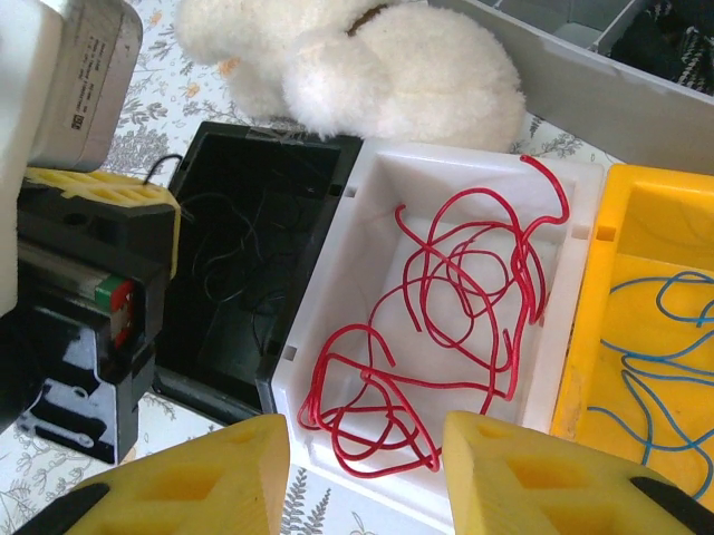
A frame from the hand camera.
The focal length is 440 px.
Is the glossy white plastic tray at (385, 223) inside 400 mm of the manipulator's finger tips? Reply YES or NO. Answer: YES
